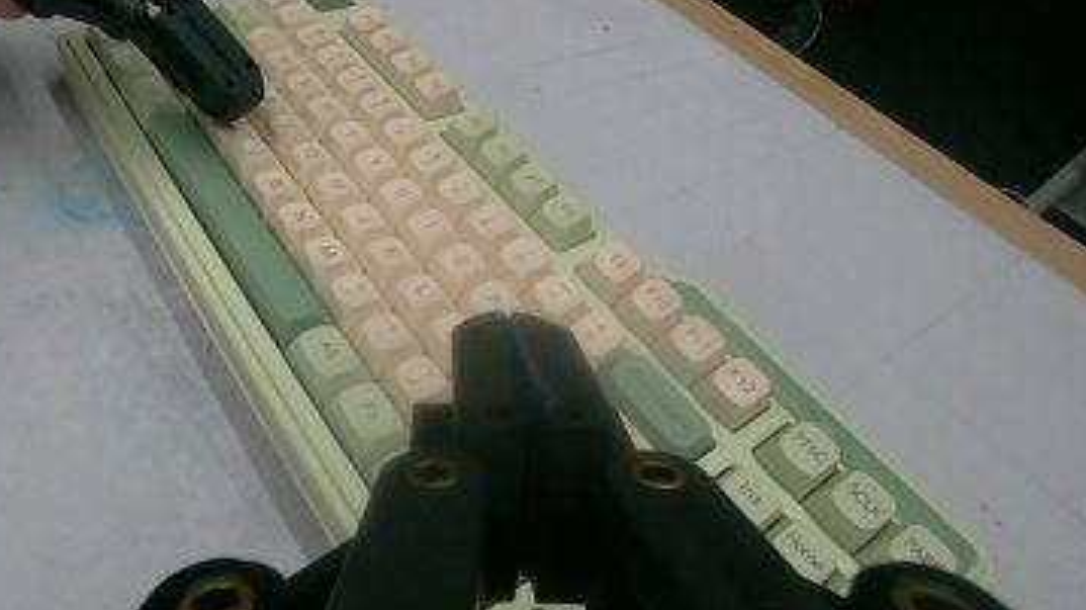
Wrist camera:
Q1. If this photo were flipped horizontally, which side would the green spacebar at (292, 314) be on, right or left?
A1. right

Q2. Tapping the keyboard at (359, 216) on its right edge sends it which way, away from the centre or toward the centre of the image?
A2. away from the centre

